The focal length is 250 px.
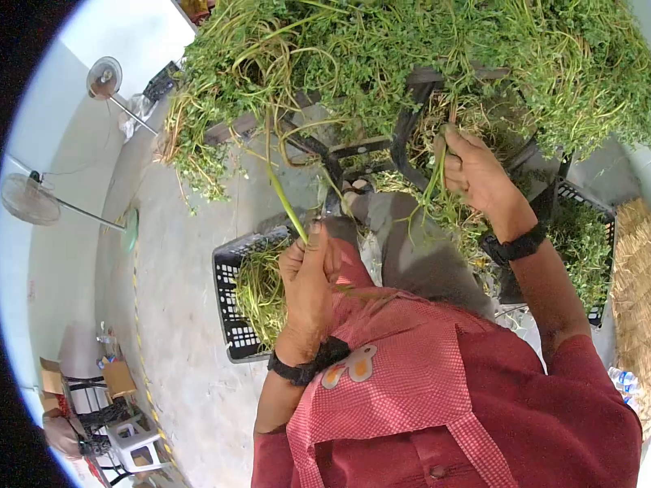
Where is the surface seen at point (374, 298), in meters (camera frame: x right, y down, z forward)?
(0.080, 0.092, 0.410)

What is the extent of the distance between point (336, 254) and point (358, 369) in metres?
0.125

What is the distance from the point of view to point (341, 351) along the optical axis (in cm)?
30.8

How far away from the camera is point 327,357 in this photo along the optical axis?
296 mm

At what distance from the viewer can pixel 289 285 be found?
0.837ft

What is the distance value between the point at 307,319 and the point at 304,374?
3.12 inches

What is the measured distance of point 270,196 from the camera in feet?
4.286

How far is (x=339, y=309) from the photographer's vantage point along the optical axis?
0.420 metres

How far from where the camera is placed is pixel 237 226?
1.318 metres

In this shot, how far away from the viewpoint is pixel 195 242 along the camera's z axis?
1419 mm

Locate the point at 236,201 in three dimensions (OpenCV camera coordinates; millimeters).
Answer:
(-507, -236, 1332)

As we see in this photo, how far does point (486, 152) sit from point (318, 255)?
228 mm

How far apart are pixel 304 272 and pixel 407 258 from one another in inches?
11.07

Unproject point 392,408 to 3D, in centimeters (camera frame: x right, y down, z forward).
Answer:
(5.1, 14.2, 17.6)

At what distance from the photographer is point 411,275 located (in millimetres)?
451

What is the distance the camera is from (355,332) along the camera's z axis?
1.164 ft
